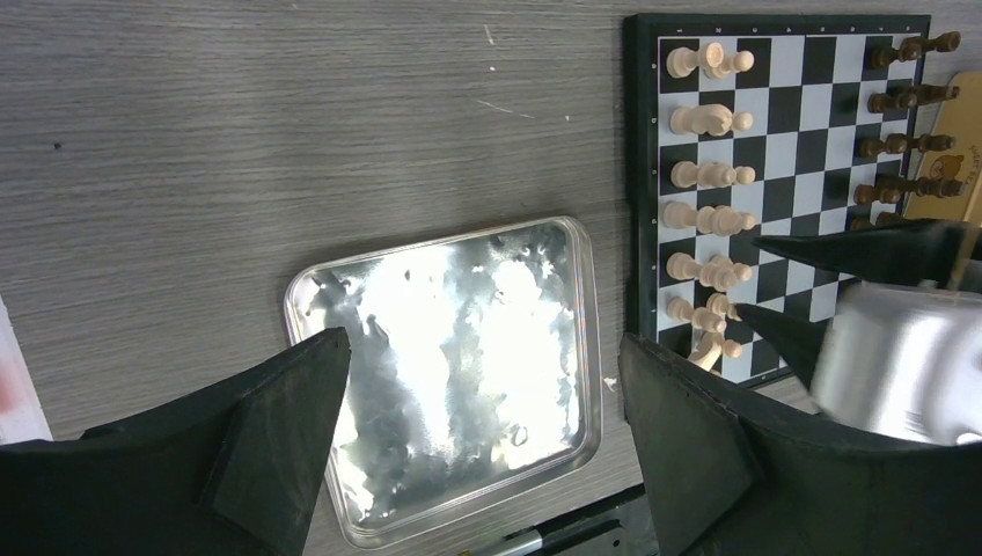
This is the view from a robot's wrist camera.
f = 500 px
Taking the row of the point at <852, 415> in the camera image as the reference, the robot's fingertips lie above it.
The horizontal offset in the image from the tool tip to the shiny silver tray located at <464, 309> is 1.2 centimeters left.
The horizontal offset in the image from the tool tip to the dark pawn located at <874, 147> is 30.7 centimeters right.
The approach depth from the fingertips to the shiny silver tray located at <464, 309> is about 10.0 centimeters.
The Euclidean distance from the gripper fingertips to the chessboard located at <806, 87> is 34.5 centimeters.
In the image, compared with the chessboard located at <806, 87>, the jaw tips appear lower.
